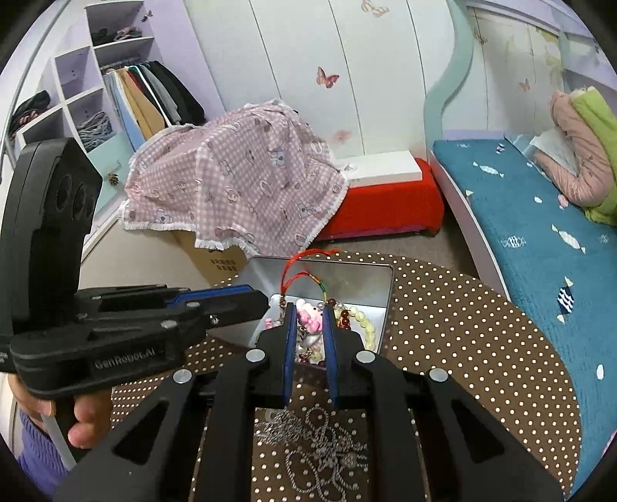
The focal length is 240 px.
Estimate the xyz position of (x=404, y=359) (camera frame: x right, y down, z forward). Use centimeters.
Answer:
(8.5, 9.6, 18.4)

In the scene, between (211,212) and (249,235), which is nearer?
(211,212)

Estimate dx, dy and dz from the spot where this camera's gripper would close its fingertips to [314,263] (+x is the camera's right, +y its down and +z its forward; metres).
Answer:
(0.004, -0.026, 0.086)

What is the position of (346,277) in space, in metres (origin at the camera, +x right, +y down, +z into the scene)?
(0.035, 0.023, 0.211)

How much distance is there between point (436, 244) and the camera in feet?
3.775

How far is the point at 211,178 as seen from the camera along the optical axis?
2.151ft

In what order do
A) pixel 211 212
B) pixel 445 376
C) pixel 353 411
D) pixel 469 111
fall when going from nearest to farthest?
pixel 445 376
pixel 353 411
pixel 211 212
pixel 469 111

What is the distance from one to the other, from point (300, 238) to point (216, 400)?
1.039 metres

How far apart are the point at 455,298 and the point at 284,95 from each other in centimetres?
130.7

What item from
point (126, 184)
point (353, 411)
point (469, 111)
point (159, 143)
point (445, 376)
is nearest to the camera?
point (445, 376)

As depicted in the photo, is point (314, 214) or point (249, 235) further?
point (314, 214)

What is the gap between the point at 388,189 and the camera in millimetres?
1048

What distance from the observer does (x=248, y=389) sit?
6.3cm

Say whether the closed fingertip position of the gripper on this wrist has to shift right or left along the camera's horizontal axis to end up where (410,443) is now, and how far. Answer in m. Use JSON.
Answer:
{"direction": "right", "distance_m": 0.024}

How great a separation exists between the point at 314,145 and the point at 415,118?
60.1cm

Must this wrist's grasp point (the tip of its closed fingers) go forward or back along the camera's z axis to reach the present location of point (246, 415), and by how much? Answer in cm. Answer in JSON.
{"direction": "back", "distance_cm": 7.6}

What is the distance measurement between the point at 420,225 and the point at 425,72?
33.28 inches

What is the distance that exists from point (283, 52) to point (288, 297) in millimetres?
1280

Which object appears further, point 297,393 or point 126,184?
point 126,184

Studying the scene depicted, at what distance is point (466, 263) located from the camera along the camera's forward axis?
1.003 m

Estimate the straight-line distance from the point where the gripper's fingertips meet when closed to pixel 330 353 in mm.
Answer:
46

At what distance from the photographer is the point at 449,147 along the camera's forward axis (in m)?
1.011

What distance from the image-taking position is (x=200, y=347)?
25.2 cm

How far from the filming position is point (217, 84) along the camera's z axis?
1.065 metres

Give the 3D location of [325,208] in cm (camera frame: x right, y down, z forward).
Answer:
(8.3, -20.8, 113.0)

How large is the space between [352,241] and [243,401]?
131.9 cm

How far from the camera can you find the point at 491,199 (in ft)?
2.225
